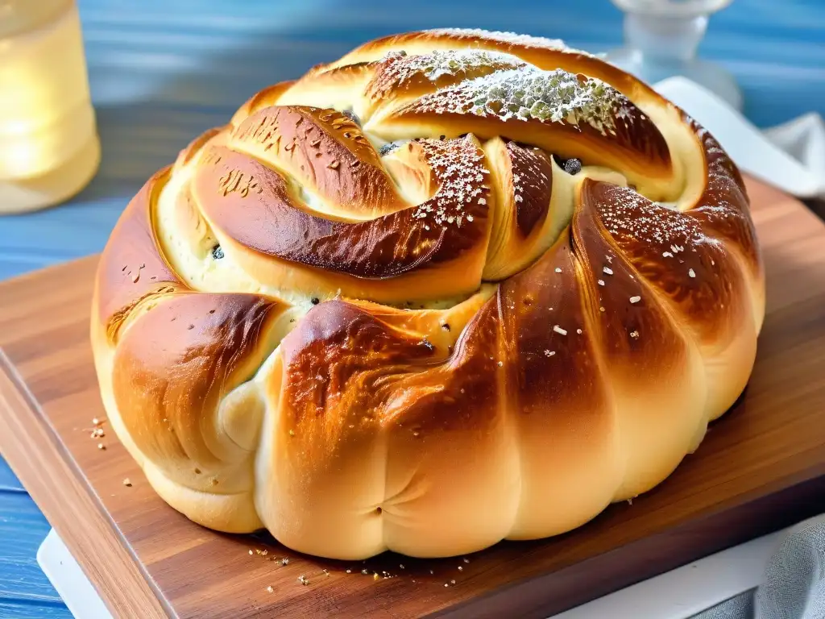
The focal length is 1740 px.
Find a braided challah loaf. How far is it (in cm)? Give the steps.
Pixel: (428, 302)
Opposite edges: (97, 367), (750, 233)
Size in pixels = √((750 - 97)² + (367 - 233)²) = 667 px
True size ≈ 24.0 cm
Distance from the camera = focal length × true size / size in pixels = 1740 × 24.0 / 667 = 62.6 cm
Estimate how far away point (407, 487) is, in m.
0.605
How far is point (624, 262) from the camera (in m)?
0.628
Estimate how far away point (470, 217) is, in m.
0.616
